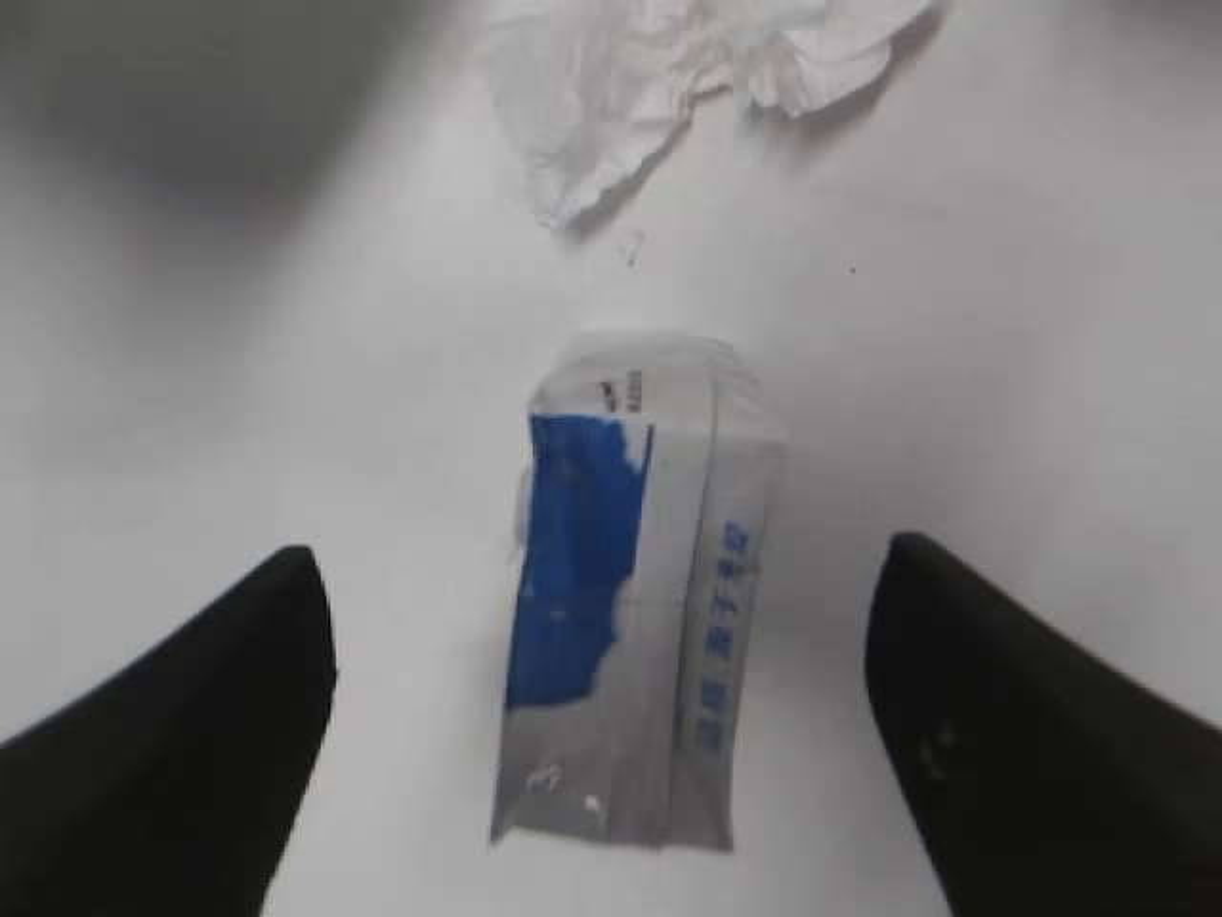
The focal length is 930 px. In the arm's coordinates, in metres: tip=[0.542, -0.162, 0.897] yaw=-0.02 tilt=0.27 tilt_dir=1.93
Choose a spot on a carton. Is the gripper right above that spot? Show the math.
Carton: at (631, 604)
Where the gripper would land: (613, 586)
Gap right in the image ≈ 0.003 m
Gap up in the image ≈ -0.003 m
Image right, in the arm's axes = (cos(yaw), sin(yaw)) = (cos(-0.02), sin(-0.02)) = (1.000, -0.020)
Image up, in the arm's axes = (-sin(yaw), cos(yaw)) = (0.020, 1.000)
Move = gap right × image right + gap up × image up = 0.003 × (1.000, -0.020) + (-0.003) × (0.020, 1.000) = (0.003, -0.003) m
Target = tip + move = (0.542, -0.162) + (0.003, -0.003) = (0.545, -0.165) m
Length of the move = √(0.003² + (-0.003)²) = 0.004 m
Lined up (within 0.02 m)? 0.004 < 0.02, so yes
